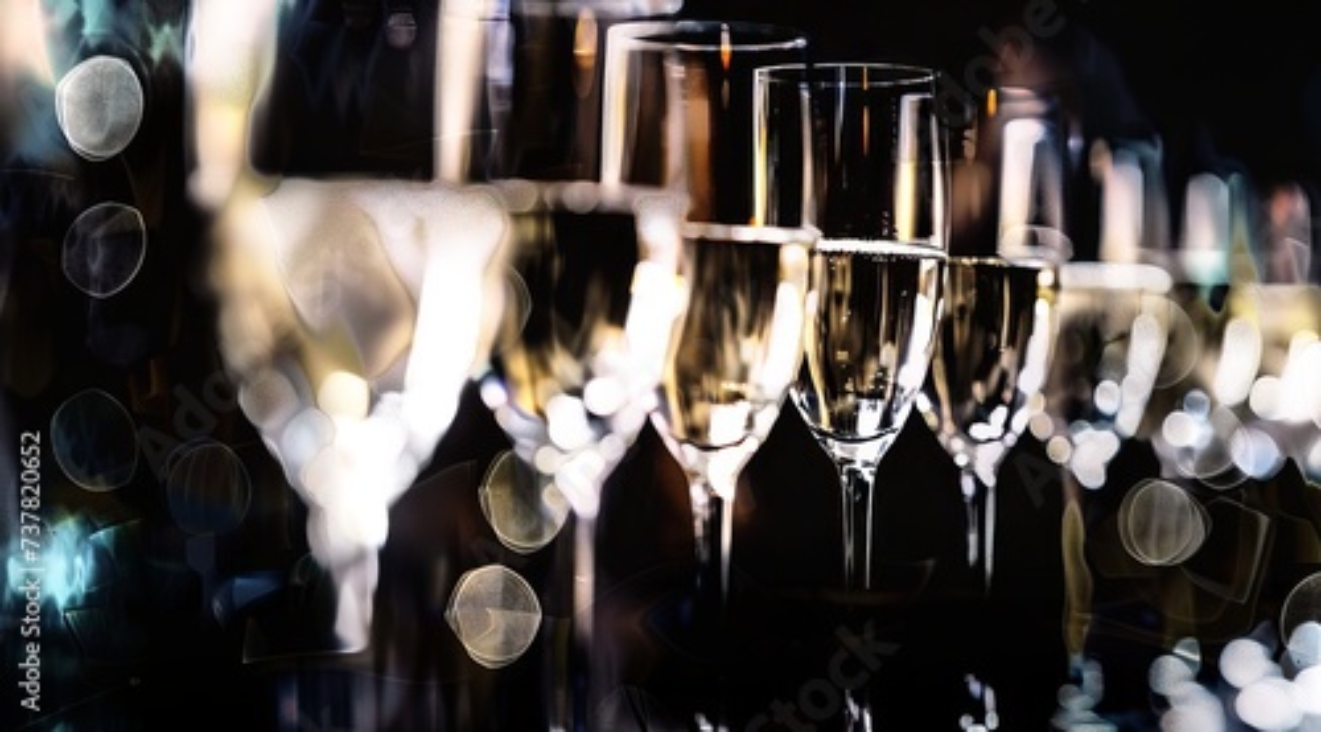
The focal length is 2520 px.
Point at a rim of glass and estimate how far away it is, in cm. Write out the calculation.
Location: (706, 35)
Opposite edges: (606, 33), (807, 38)
Apparent size = √((807 − 606)² + (38 − 33)²) = 201 px
Physical size ≈ 5.9 cm
Distance = focal length × physical size ÷ apparent size = 2520 × 5.9 ÷ 201 = 74.0 cm
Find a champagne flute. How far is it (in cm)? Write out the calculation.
Location: (719, 249)
Opposite edges: (688, 22), (719, 603)
Apparent size = √((719 − 688)² + (603 − 22)²) = 582 px
Physical size ≈ 16.1 cm
Distance = focal length × physical size ÷ apparent size = 2520 × 16.1 ÷ 582 = 69.7 cm
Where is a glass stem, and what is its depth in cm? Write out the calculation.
Location: (712, 540)
Opposite edges: (704, 482), (719, 603)
Apparent size = √((719 − 704)² + (603 − 482)²) = 122 px
Physical size ≈ 3.5 cm
Distance = focal length × physical size ÷ apparent size = 2520 × 3.5 ÷ 122 = 72.3 cm
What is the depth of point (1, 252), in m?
0.947
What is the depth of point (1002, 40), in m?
1.063
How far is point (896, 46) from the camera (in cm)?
104.8
